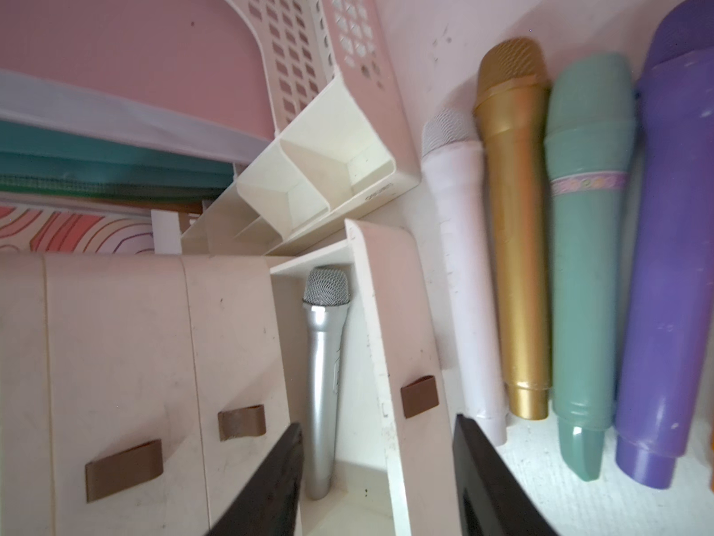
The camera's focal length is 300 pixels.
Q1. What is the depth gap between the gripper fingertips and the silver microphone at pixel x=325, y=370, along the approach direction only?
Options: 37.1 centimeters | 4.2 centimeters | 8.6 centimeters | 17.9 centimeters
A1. 17.9 centimeters

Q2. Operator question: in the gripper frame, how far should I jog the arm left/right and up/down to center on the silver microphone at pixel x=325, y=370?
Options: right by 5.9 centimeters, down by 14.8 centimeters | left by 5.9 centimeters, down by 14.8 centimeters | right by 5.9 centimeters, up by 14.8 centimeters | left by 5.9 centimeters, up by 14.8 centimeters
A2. left by 5.9 centimeters, down by 14.8 centimeters

